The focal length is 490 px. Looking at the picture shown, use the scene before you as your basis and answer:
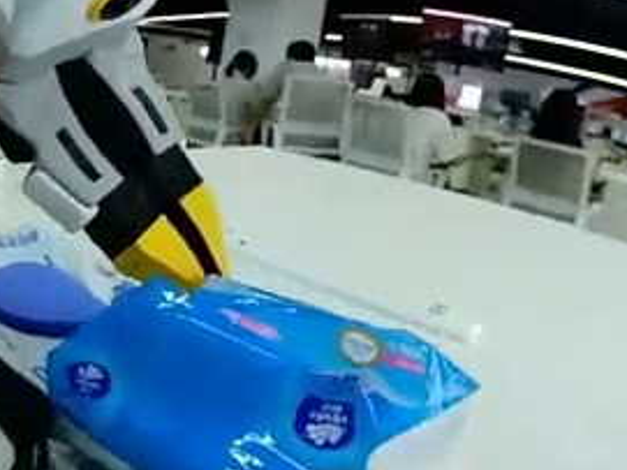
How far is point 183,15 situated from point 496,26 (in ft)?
11.539

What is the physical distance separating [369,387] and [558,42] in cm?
587.7

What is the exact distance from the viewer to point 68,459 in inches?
6.88

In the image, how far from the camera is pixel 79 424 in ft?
0.502

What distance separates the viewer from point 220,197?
25.54 inches

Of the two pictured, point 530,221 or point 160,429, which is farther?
point 530,221

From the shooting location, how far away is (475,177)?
10.494 ft

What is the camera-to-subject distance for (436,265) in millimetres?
488

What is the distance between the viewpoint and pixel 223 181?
750 millimetres

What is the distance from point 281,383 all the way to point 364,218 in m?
0.501

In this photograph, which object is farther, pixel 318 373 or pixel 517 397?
pixel 517 397

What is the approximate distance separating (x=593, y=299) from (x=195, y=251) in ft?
1.360

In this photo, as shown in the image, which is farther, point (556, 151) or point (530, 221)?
point (556, 151)

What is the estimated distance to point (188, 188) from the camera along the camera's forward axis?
0.701 feet

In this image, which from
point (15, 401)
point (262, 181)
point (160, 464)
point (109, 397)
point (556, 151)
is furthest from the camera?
point (556, 151)

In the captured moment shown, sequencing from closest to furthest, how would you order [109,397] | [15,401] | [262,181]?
[109,397] → [15,401] → [262,181]

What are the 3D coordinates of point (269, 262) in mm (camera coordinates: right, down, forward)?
(-39, 24, 435)

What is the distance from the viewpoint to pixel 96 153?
0.588 ft

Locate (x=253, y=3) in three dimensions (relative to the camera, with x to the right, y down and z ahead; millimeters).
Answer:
(-704, -2544, 4983)

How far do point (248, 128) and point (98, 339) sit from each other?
3.654 meters

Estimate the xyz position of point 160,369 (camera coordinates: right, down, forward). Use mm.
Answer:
(-52, 45, 157)

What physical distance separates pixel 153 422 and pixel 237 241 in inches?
13.50

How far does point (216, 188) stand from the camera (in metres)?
0.704
